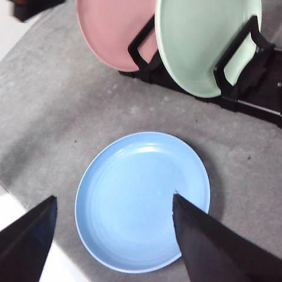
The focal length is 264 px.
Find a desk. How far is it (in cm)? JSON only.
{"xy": [26, 105], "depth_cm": 65.4}
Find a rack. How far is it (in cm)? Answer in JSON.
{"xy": [267, 87], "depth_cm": 38.2}
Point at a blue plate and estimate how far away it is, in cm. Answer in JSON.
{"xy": [142, 200], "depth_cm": 38.2}
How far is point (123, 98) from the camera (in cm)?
51.5
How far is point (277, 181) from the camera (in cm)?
32.2
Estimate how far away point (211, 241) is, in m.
0.081
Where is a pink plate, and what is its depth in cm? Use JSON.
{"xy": [112, 29], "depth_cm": 48.2}
